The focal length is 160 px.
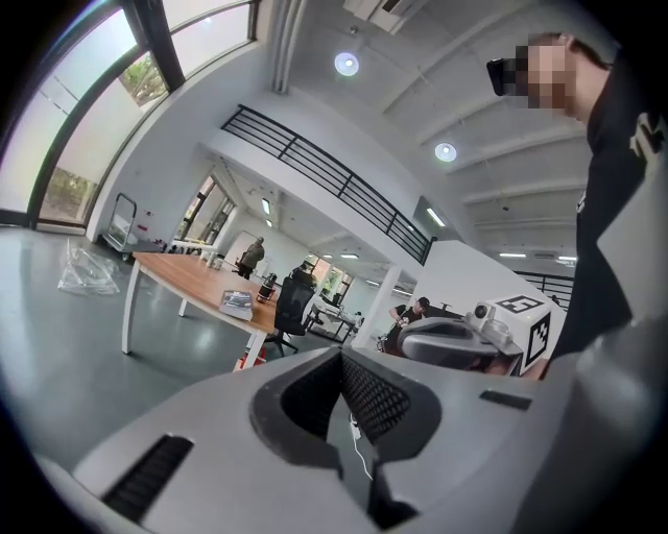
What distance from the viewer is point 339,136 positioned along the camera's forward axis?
3.227 m

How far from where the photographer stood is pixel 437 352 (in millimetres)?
127

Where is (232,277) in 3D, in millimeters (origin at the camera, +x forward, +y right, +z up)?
(1381, -1032, -85)

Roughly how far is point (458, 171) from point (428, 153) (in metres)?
1.204

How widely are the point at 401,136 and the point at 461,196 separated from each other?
3.313 meters

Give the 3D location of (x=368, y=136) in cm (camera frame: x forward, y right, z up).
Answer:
(336.4, 82.6, 350.1)

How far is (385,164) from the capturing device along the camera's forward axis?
12.277 ft

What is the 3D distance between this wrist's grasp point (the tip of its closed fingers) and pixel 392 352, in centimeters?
210.5

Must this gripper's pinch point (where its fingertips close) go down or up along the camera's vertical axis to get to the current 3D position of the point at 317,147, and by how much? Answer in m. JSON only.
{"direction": "up", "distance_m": 2.761}

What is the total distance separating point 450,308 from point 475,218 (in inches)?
205.52

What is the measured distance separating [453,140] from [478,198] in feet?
7.853

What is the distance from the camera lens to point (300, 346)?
245.4 cm

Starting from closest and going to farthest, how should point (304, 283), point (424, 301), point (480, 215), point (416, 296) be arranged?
point (424, 301) → point (304, 283) → point (416, 296) → point (480, 215)

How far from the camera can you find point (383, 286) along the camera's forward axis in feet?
12.912

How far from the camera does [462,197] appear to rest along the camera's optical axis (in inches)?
189.67

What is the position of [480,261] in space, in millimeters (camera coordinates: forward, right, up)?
(2826, 3220, 183)

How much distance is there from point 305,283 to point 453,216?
18.155ft

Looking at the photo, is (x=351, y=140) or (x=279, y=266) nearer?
(x=351, y=140)

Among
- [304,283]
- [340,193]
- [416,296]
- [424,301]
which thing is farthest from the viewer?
[416,296]

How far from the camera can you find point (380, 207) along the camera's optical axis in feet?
12.294

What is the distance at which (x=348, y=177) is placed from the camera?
3.374 meters

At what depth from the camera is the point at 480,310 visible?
165mm

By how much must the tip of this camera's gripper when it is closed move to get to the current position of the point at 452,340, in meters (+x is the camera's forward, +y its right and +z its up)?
(0.023, 0.110, -0.020)

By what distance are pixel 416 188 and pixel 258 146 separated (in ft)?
14.266

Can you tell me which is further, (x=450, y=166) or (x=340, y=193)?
(x=450, y=166)

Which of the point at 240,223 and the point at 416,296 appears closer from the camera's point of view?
the point at 416,296

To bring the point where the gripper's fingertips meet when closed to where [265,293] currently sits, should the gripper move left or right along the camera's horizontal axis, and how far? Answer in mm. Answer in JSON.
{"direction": "left", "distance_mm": 577}
